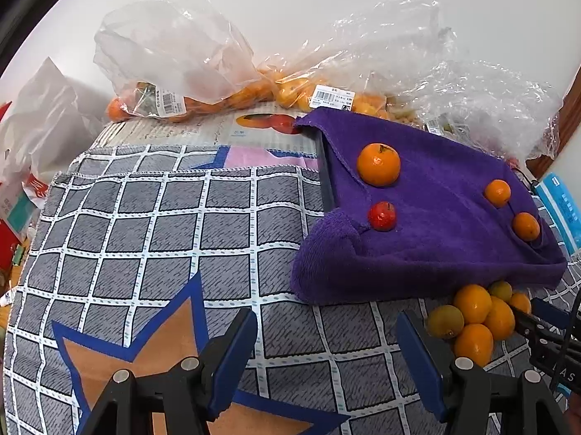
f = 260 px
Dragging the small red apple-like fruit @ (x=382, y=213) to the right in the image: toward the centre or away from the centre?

away from the centre

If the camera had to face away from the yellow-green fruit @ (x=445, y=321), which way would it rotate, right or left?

left

